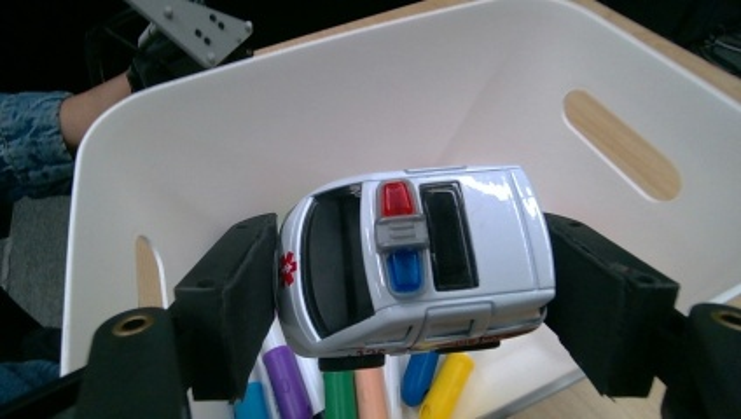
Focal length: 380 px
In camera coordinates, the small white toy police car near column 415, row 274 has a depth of 0.074 m.
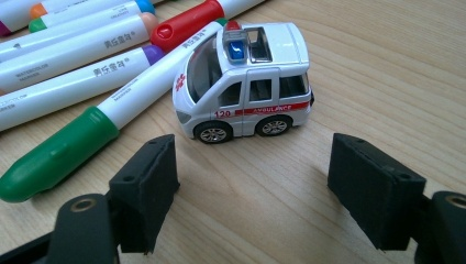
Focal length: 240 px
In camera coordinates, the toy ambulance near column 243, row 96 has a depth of 0.094 m.
